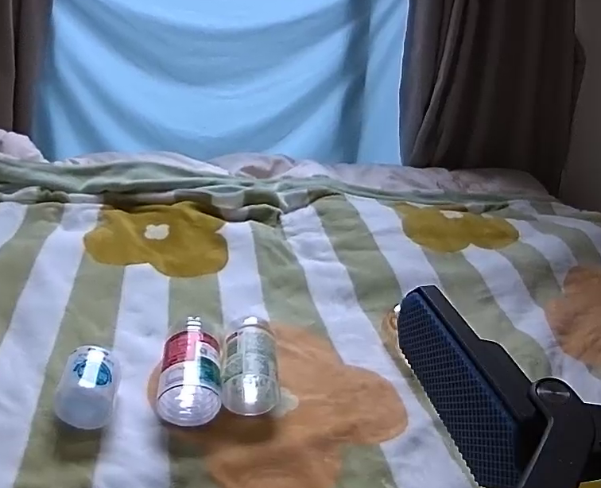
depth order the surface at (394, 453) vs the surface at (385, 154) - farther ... The surface at (385, 154)
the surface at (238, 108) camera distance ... 4.4 feet
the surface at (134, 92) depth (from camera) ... 4.1 feet
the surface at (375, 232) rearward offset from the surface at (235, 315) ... 0.7 feet
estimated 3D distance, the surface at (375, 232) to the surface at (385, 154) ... 2.3 feet
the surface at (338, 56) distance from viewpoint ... 4.4 feet
